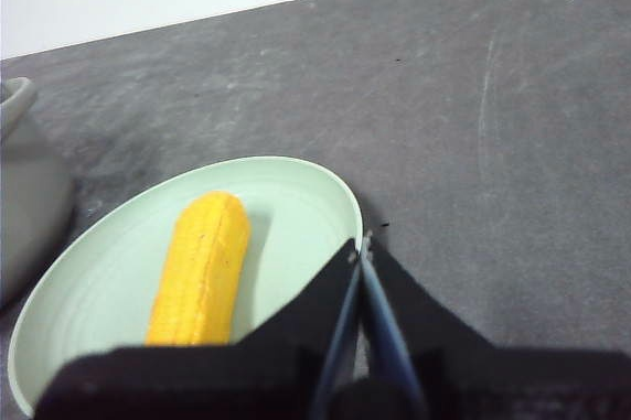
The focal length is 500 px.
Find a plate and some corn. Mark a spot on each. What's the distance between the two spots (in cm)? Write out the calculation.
Plate: pixel (310, 211), depth ≈ 32.9 cm
Corn: pixel (204, 269), depth ≈ 25.9 cm
Difference in the image plane ≈ 5.2 cm
Depth difference = 32.9 − 25.9 = 7.0 cm
Straight-line distance = √(difference in the image plane² + depth difference²) = √(5.2² + 7.0²) = 8.7 cm
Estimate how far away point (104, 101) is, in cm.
59.4
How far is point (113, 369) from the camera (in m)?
0.05
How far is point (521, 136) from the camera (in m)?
0.35
